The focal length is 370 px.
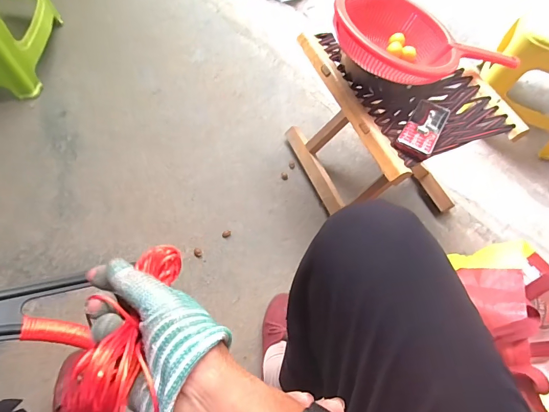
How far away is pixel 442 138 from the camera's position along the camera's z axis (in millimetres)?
600

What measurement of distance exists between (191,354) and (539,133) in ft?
3.545

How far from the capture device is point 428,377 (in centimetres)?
26.9

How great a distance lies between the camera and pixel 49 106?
0.979 metres

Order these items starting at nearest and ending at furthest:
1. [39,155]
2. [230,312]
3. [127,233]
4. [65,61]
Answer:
[230,312]
[127,233]
[39,155]
[65,61]

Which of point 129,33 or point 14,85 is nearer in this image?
point 14,85

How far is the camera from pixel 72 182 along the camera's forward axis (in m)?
0.878

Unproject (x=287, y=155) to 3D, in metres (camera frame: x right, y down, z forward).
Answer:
(0.032, -0.128, 0.930)

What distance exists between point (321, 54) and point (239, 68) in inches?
17.80

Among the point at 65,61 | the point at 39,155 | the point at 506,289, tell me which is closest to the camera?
the point at 506,289

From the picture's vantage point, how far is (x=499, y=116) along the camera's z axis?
61.2cm

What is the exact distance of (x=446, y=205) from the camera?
852 millimetres

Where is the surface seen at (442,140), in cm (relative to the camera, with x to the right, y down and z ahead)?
(27.2, -10.5, 59.7)

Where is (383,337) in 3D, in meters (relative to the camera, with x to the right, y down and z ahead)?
(0.084, 0.102, 0.285)

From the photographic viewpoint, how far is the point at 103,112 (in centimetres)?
97.9

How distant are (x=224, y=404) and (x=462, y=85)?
64.7 cm

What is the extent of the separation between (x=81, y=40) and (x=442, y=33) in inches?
38.86

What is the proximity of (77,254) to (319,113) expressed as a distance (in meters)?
0.689

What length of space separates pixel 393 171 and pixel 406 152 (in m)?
0.050

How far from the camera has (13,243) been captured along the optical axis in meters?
0.810

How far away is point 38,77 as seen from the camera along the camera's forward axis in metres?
0.986

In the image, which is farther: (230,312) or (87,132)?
(87,132)

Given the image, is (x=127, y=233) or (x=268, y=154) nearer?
(x=127, y=233)
